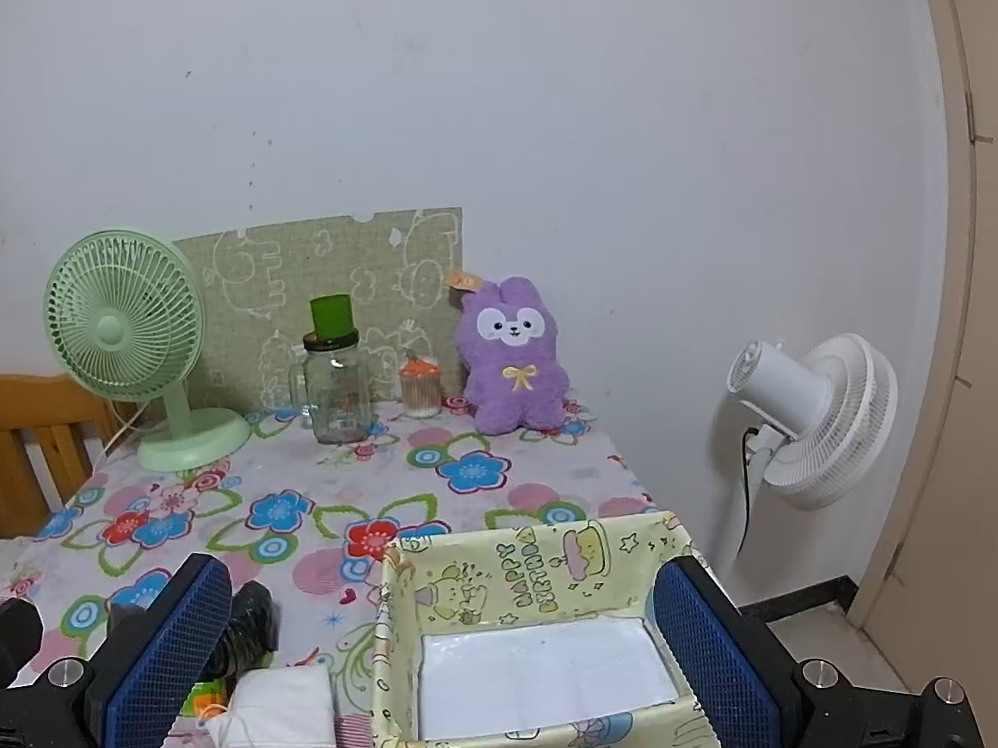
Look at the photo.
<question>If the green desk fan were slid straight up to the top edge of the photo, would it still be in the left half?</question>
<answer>yes</answer>
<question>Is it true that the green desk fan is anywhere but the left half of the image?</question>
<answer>no</answer>
